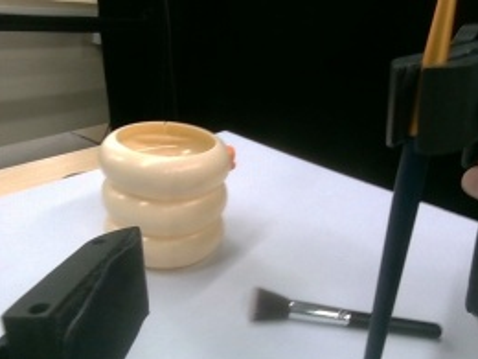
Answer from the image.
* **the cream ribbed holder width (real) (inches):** 3.8
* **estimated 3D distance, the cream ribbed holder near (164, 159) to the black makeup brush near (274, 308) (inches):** 5.3
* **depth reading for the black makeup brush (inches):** 11.6
